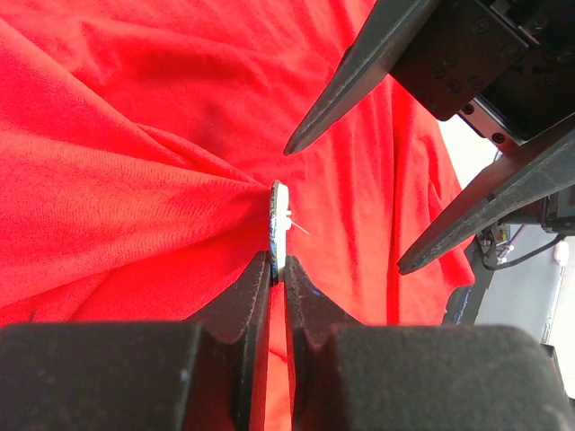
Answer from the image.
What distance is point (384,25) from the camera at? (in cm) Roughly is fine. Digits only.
12
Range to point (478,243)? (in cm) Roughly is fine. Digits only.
53
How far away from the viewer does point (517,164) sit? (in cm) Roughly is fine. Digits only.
13
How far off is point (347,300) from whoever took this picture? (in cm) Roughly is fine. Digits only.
32
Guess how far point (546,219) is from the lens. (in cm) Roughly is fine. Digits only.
50
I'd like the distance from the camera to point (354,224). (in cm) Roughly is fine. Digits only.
32
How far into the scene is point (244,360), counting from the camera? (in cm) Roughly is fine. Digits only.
7
